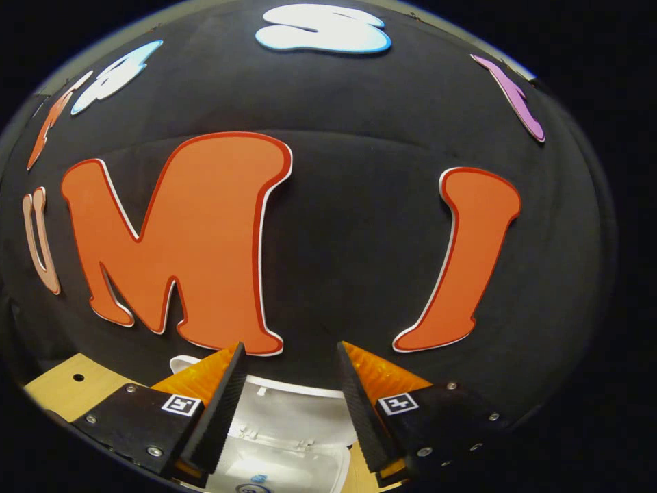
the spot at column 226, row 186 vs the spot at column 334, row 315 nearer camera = The spot at column 226, row 186.
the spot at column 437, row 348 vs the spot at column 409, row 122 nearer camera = The spot at column 409, row 122.
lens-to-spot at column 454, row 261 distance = 218 millimetres.
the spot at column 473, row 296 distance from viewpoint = 237 millimetres.
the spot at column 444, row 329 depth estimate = 247 millimetres.
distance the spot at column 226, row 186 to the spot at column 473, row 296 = 316 millimetres.
